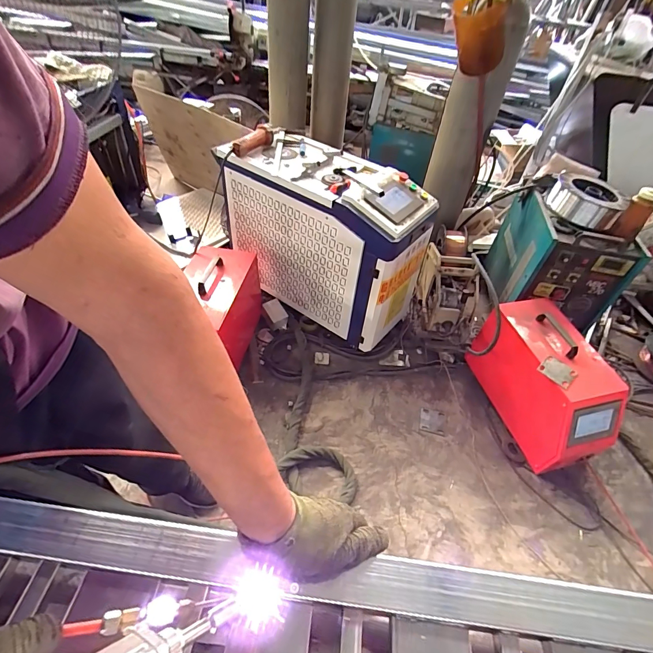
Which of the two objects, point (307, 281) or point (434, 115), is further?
point (434, 115)

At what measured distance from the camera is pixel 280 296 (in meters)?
1.803

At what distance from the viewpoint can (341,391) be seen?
158.2 cm

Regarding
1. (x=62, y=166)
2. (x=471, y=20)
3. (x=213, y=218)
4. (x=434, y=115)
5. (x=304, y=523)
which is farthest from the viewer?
(x=213, y=218)

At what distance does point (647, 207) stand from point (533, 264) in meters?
0.398

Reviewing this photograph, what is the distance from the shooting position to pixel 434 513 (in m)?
1.276

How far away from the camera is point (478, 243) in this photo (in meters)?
2.208

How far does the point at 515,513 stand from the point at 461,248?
1.156 meters

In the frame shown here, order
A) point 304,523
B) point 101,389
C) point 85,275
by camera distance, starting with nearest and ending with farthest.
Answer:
1. point 85,275
2. point 304,523
3. point 101,389

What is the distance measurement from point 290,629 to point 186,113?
2321 mm

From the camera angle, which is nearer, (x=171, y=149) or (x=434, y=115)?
(x=434, y=115)

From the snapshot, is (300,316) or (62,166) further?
(300,316)

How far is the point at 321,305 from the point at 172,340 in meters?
1.374

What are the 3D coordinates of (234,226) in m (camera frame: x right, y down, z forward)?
(-0.421, -0.456, 1.710)

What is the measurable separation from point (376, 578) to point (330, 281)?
1.226 meters

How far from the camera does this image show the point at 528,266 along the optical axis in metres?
1.594

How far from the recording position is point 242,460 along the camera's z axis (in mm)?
342

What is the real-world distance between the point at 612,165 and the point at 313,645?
2.762 metres

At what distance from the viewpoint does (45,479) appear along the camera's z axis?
0.555 m

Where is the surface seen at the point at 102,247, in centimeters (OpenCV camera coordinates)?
(-14.9, -5.2, 24.9)

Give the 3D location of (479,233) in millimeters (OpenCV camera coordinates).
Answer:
(927, -566, 2267)

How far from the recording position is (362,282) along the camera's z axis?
143.5 cm

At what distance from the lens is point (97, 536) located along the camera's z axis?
398 mm
